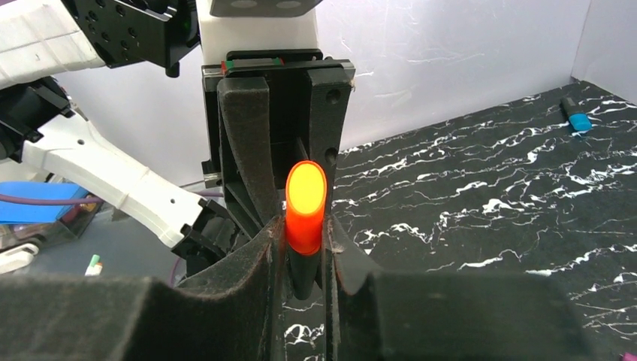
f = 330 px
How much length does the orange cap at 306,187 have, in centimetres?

Roughly 4.1 cm at its longest.

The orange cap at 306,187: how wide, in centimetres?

Looks like 1.4 cm.

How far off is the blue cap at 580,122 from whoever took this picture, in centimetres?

The blue cap at 580,122 sits about 58.3 cm away.

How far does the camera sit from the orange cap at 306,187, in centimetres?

12.4 cm.

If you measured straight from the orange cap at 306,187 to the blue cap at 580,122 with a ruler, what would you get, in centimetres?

I'd say 67.1 cm.

